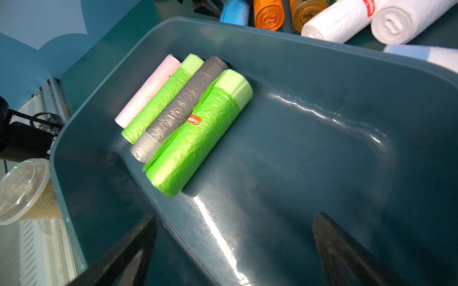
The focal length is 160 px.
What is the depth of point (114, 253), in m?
0.066
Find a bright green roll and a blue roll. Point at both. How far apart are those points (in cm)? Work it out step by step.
Bright green roll: at (193, 62), depth ≈ 23.9 cm
Blue roll: at (236, 10), depth ≈ 25.2 cm
Gap across the image ≈ 10.4 cm
Depth gap = 25.2 − 23.9 = 1.3 cm
Distance = √(gap across the image² + depth gap²) = √(10.4² + 1.3²) = 10.5 cm
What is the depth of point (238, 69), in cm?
22.8
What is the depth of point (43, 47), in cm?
45.1
